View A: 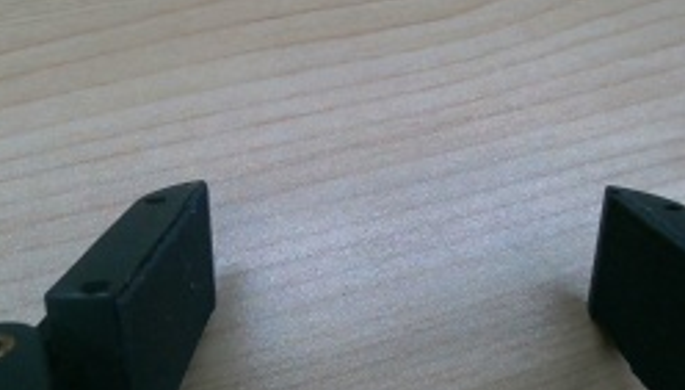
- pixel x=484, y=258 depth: 12 cm
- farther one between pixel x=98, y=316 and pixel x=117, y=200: pixel x=117, y=200
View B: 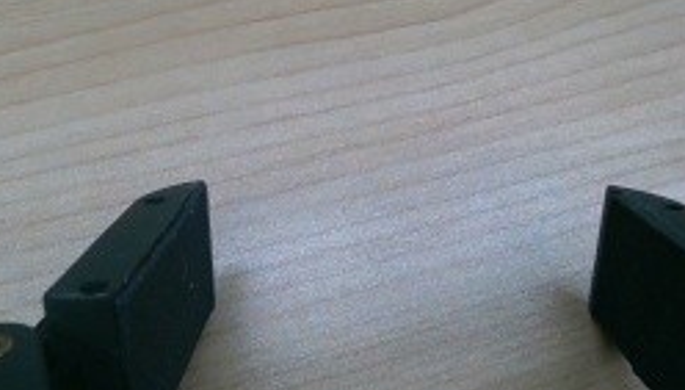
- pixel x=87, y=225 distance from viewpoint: 12 cm
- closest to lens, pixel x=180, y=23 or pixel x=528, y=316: pixel x=528, y=316
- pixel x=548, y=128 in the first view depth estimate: 13 cm
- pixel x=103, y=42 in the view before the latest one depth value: 14 cm
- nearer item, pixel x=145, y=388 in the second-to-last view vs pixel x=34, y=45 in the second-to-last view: pixel x=145, y=388 in the second-to-last view
